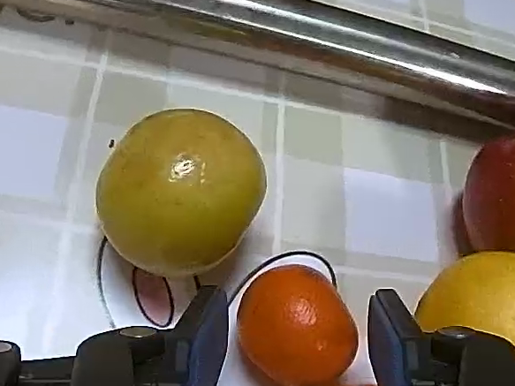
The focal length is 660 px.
With the origin at the green-yellow fruit at 180,191 and x increasing to the right in the image, is the yellow lemon at 511,303's x coordinate negative or positive?
Answer:
positive
Would the green-yellow fruit at 180,191 have to shift right in the image to move horizontally toward the yellow lemon at 511,303?
Answer:
yes
